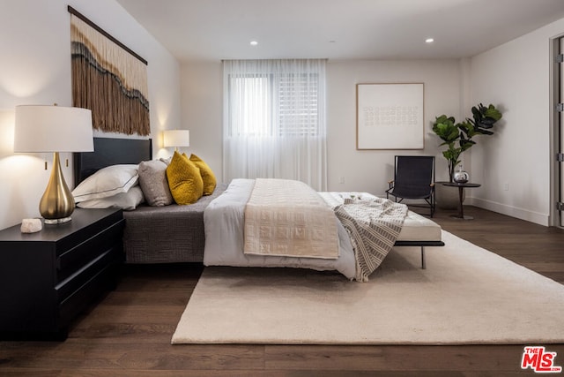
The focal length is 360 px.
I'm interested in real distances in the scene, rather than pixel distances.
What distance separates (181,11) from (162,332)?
350 cm

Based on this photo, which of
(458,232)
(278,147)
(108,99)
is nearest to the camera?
(108,99)

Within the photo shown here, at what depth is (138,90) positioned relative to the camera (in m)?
4.22

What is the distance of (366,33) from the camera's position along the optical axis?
4.91 metres

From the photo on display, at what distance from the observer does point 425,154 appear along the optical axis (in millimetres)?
6469

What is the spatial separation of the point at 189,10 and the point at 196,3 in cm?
23

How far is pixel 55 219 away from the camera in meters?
2.18

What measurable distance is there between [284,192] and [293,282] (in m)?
0.92

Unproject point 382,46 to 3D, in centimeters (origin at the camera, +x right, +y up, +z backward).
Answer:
(155, 217, -550)

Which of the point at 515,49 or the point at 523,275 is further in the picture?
the point at 515,49

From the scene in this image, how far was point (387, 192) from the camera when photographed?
19.5ft

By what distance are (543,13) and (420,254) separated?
10.9 ft

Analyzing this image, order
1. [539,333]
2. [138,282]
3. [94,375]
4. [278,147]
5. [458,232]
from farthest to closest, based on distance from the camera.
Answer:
[278,147]
[458,232]
[138,282]
[539,333]
[94,375]

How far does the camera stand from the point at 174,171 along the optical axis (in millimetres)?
3188

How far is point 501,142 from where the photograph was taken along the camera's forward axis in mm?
5625

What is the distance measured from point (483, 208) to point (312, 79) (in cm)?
366

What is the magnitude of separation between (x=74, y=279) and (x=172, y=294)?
0.69m

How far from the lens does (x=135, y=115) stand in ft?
13.5

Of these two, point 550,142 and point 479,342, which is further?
point 550,142

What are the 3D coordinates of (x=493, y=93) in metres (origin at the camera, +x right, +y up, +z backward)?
(3.37, 1.52, -5.73)

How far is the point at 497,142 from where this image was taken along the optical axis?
225 inches

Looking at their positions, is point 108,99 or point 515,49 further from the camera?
point 515,49

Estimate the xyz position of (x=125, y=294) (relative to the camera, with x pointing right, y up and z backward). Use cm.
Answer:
(-110, -75, -253)
